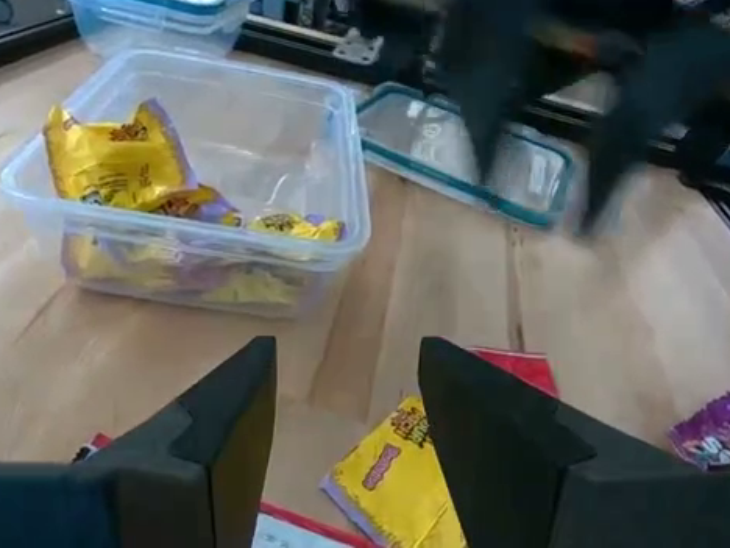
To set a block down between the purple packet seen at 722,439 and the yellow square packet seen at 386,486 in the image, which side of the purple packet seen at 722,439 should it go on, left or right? left
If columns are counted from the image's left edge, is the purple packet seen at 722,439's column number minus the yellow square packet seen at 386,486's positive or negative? positive
